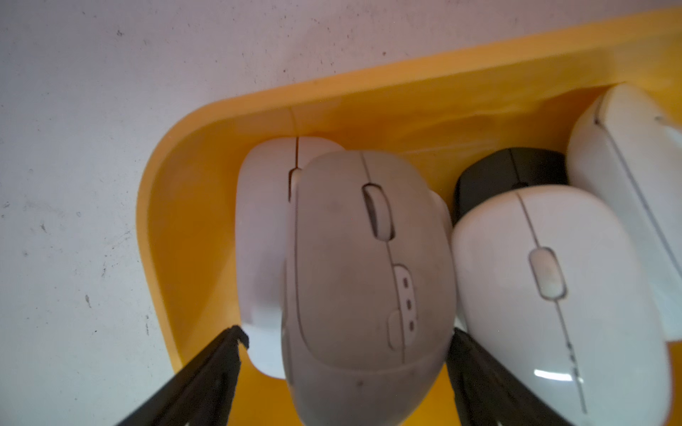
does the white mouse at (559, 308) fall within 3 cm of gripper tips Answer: No
